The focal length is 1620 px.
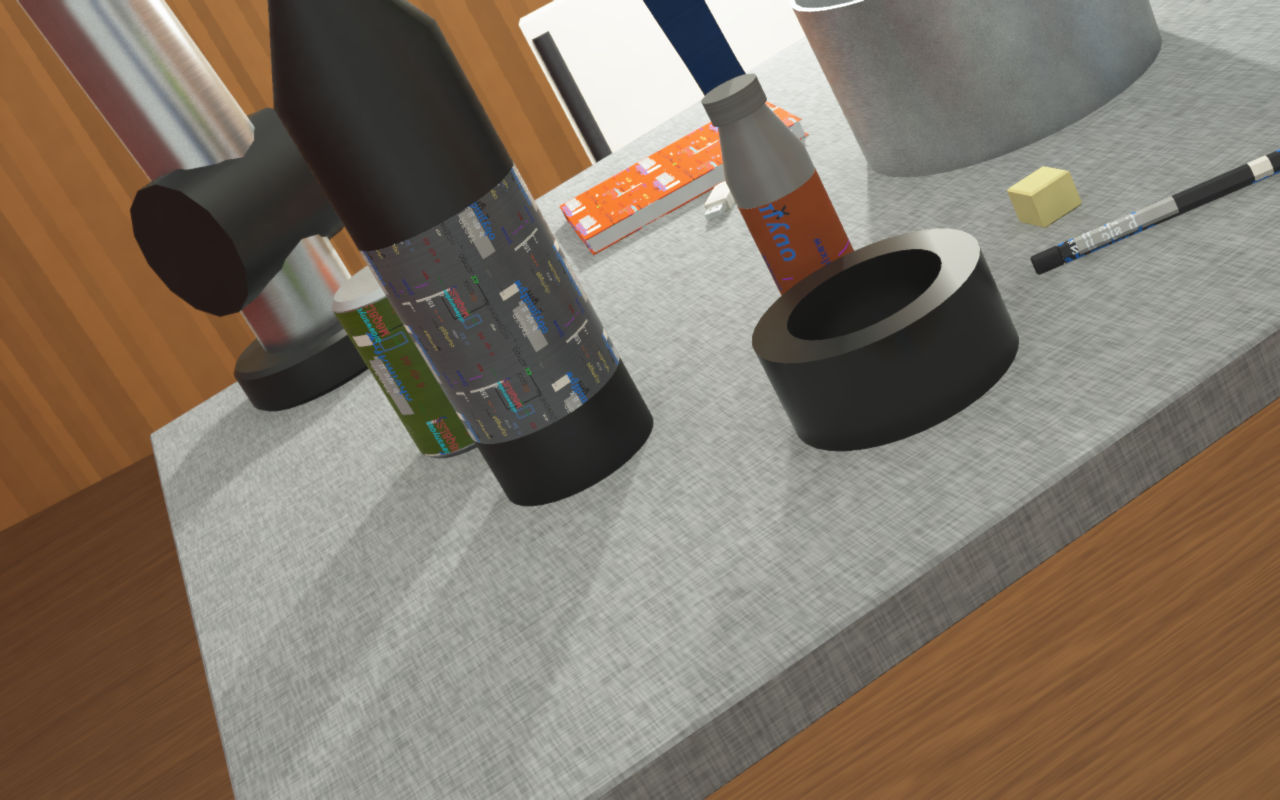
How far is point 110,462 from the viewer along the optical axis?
178.16 inches

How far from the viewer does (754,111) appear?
2.582 feet

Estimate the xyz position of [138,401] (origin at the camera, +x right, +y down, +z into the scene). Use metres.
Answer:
(-1.385, 0.004, 4.465)

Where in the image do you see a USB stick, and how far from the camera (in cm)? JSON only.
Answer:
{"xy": [718, 201], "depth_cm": 109.2}

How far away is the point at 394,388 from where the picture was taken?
92.5cm

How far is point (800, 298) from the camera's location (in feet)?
2.515

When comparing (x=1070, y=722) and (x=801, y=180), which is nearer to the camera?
(x=801, y=180)

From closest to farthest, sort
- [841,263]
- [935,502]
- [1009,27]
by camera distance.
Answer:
[935,502] → [841,263] → [1009,27]

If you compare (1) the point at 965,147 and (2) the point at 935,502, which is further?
(1) the point at 965,147

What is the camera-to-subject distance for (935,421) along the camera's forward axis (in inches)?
27.63

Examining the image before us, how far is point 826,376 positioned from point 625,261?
423mm

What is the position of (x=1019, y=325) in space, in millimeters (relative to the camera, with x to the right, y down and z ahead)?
(175, -34, 746)

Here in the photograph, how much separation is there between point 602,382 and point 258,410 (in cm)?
48.3

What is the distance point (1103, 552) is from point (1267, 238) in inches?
55.53

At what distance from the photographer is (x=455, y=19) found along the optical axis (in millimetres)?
4154

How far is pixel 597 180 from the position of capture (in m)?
1.323

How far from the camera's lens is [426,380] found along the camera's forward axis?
3.001 feet

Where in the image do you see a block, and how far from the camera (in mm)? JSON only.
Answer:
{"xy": [1044, 196], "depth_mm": 820}

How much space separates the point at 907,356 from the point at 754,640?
0.481ft
